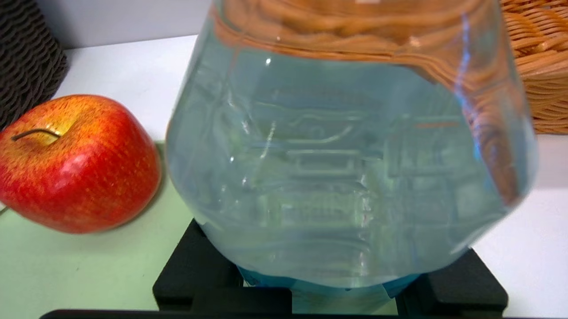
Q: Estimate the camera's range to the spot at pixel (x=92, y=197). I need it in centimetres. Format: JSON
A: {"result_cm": 14.8}
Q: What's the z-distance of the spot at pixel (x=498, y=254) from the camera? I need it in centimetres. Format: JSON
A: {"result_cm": 16.3}
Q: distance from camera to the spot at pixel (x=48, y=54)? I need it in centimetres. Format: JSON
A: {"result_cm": 28.8}
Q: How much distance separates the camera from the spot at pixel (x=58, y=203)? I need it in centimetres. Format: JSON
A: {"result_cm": 14.1}
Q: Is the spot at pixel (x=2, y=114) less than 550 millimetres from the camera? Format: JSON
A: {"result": true}
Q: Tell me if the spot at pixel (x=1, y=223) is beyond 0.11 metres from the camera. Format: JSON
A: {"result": true}
